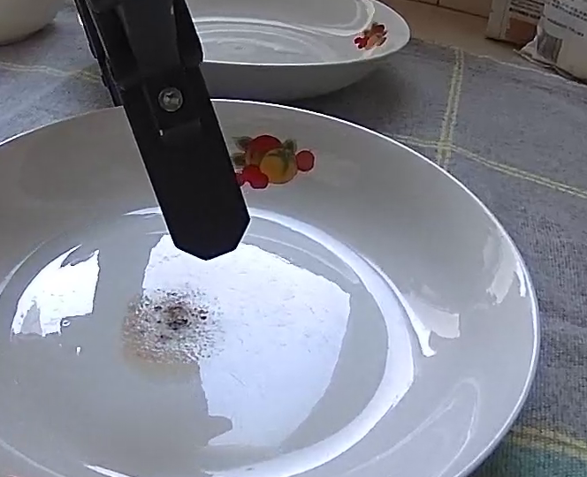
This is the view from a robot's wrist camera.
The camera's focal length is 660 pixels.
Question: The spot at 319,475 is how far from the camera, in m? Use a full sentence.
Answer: The spot at 319,475 is at a depth of 0.132 m.

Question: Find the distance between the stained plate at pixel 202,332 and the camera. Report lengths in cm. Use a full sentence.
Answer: The depth of the stained plate at pixel 202,332 is 16.5 cm.

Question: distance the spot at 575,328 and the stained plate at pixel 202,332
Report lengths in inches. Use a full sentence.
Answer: The distance separating the spot at 575,328 and the stained plate at pixel 202,332 is roughly 4.9 in.

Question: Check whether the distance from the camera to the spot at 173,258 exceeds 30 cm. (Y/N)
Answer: N

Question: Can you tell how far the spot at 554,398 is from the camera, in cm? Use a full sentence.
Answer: The spot at 554,398 has a depth from the camera of 17.8 cm.

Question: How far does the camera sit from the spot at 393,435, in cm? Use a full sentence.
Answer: The estimated depth of the spot at 393,435 from the camera is 14.0 cm.

